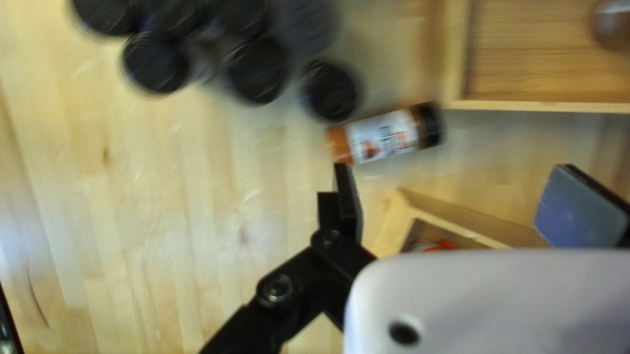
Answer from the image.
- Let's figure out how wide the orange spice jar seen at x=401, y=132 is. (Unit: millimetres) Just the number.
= 39
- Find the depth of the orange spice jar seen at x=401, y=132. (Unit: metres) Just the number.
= 0.321
